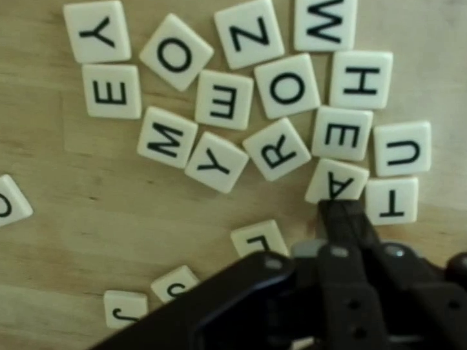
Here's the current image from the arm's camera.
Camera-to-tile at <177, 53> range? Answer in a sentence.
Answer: The distance between the lens and the tile at <177, 53> is 16 centimetres.
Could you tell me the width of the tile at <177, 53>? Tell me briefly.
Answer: The tile at <177, 53> is roughly 2 centimetres across.
